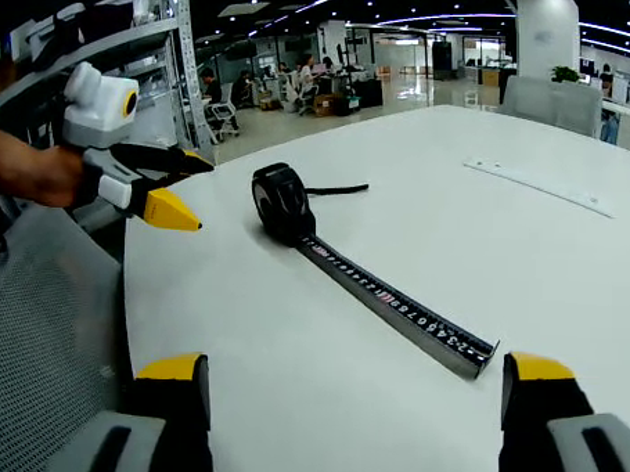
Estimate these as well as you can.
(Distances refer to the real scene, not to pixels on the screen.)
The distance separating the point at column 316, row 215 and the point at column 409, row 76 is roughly 5832 millimeters.
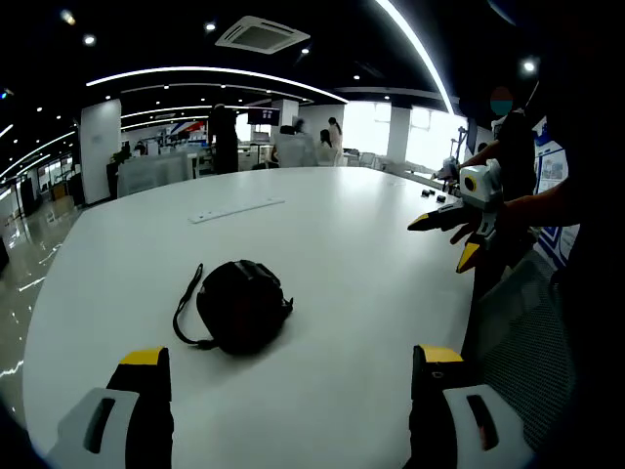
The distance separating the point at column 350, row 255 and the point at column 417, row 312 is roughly 167 millimeters.
